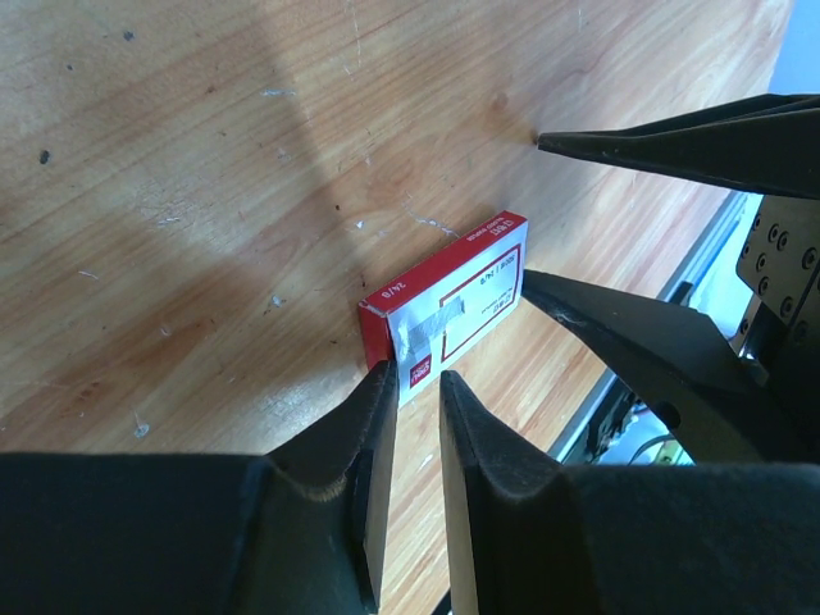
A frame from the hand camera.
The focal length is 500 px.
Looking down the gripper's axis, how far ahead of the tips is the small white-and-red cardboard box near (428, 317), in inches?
0.5 inches
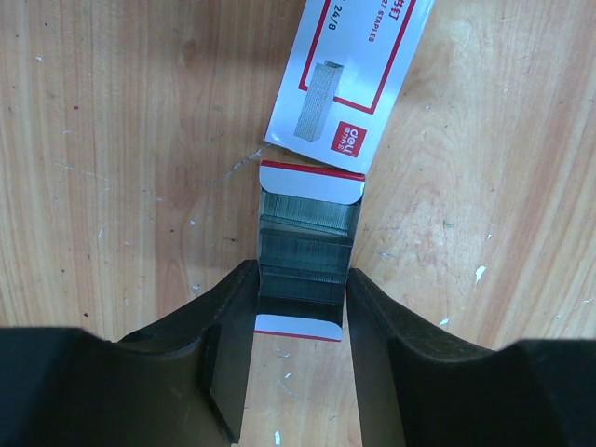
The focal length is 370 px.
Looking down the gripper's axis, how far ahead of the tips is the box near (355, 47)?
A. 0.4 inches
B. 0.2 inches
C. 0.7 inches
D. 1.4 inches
D.
